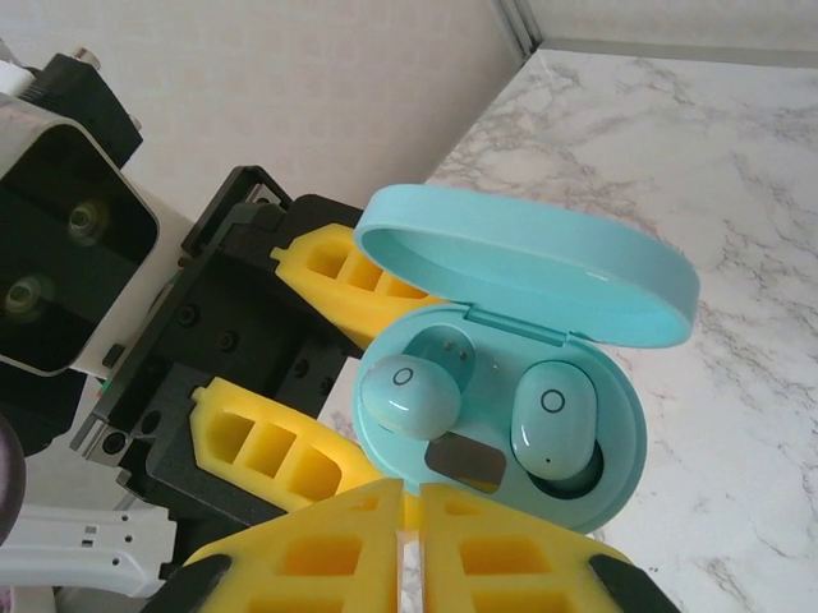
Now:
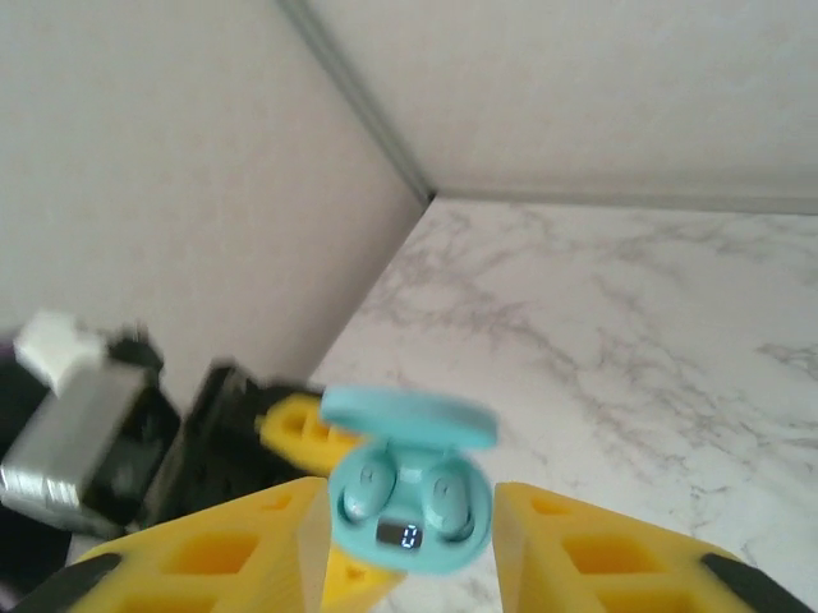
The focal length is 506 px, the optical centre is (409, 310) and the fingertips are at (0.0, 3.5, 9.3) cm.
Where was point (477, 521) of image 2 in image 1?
[610, 464]
